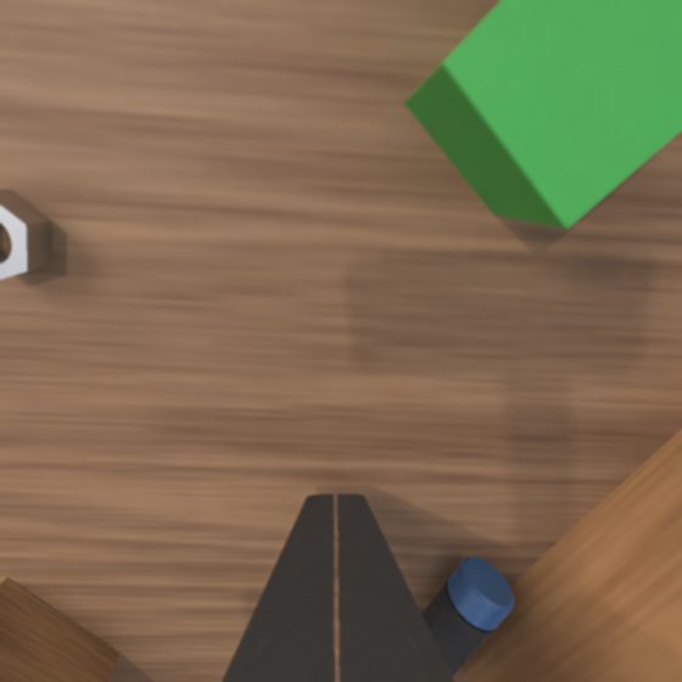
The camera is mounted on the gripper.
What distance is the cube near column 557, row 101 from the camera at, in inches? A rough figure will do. Looks like 2 inches.
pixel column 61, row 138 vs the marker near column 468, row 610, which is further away The marker near column 468, row 610.
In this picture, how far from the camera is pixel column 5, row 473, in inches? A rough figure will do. Pixel column 5, row 473 sits about 4 inches away.
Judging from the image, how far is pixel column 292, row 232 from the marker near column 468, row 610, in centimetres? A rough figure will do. Somewhere around 11 centimetres.
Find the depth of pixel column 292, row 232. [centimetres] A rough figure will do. 9 centimetres, roughly.
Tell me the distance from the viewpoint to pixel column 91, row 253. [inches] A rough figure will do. That's 4 inches.
